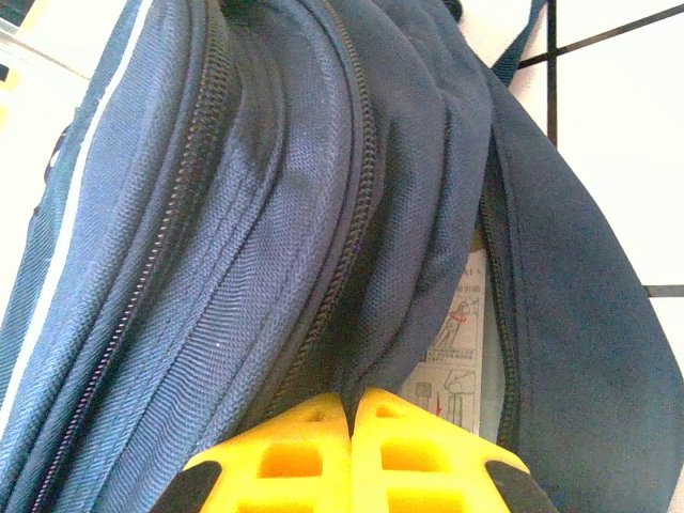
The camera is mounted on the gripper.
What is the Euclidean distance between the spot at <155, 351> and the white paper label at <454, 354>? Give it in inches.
3.6 inches
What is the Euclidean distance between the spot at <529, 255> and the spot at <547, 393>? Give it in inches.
1.7 inches
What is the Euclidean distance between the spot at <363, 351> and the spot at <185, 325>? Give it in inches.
1.5 inches
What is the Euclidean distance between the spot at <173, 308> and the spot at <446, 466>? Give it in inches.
2.3 inches
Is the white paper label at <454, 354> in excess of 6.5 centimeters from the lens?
yes
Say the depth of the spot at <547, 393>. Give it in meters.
0.124 meters
